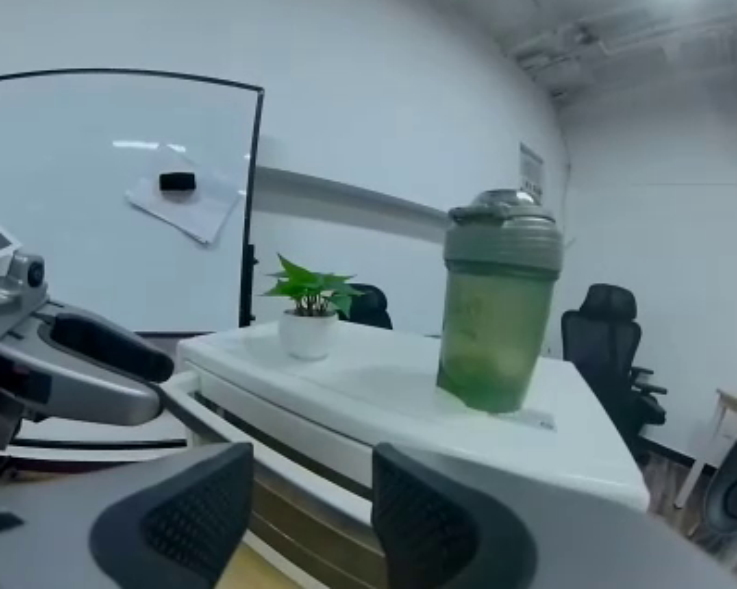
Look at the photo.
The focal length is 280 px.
**Between point 247,425 and point 437,406, which is nearer the lens?**
point 437,406

**distance camera point 156,160
No need to be exact. Spell it out.**
six hundred seventy-seven millimetres

**how far between point 367,191 and point 156,160
No need to be exact. Spell it out.**
nine hundred twenty-nine millimetres

**I want the one farther from the camera, point 437,226 or point 367,191.**
point 437,226

**Point 184,363 or point 315,102, farther from camera?**
point 315,102

**If you measured straight from point 315,102 to point 437,226 with a ruler, what would you get? No need to be exact. Spell it out.**
one thousand fifty millimetres

**Length of the straight line joining point 184,363 and point 247,425? No need to be exact. Spell it out.**
one hundred sixteen millimetres

